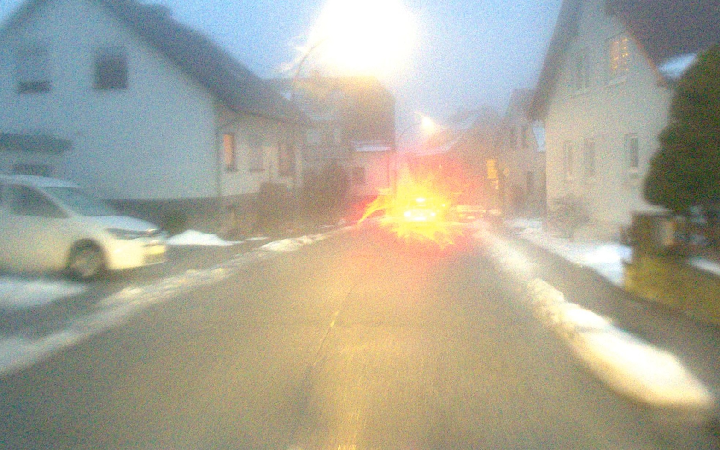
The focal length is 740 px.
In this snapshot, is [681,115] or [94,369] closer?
[94,369]

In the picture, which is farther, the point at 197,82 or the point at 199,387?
the point at 197,82

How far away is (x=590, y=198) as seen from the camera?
2480 cm

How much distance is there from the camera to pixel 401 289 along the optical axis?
12718 mm

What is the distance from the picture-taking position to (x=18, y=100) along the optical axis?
25560mm

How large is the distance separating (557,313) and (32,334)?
6.23 m

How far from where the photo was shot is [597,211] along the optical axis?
24317mm

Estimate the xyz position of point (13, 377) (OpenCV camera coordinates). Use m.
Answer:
(-2.97, 1.25, 6.48)

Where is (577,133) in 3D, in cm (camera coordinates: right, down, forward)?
(761, -302, 2571)

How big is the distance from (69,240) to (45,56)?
48.7 ft

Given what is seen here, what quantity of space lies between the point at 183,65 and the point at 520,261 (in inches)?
543

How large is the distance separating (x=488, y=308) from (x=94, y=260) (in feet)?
22.5

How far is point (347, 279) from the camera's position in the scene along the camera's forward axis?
1411 cm

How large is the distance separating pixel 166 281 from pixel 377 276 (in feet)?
13.2

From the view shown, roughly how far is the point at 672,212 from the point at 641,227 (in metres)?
0.57

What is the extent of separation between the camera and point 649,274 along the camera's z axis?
10.5 meters

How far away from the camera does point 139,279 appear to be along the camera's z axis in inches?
524

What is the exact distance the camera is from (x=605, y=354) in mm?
6929

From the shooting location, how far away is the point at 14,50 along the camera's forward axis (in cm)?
2548

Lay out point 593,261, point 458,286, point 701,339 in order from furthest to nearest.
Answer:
1. point 593,261
2. point 458,286
3. point 701,339

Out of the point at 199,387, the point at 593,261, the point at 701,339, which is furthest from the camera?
the point at 593,261

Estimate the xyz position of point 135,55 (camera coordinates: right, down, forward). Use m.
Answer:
(-7.47, -5.36, 24.78)

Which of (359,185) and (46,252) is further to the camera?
(359,185)
